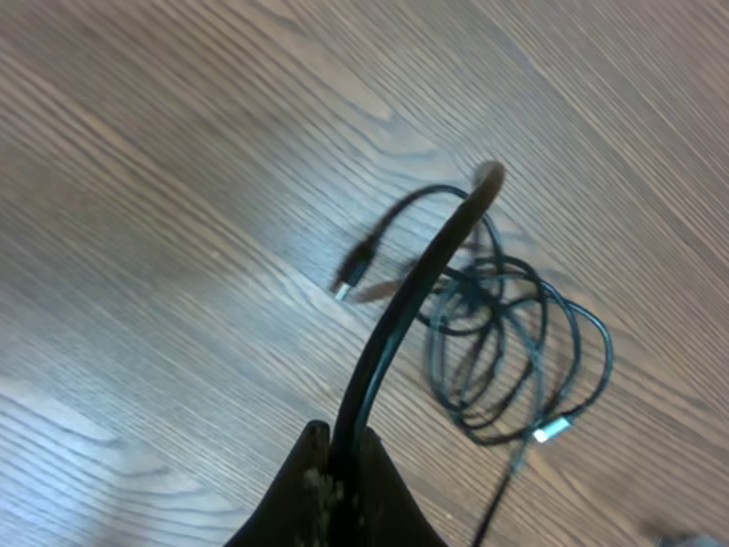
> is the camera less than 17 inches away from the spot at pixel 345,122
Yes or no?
yes
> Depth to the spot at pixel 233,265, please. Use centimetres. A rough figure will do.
Estimated at 32 centimetres.
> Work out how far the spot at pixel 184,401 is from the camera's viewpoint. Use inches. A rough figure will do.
Its depth is about 13 inches.
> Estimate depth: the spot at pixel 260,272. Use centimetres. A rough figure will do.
33 centimetres, roughly.
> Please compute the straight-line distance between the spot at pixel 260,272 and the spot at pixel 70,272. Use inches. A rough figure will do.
Roughly 5 inches in a straight line.
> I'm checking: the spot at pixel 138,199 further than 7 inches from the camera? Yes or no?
yes
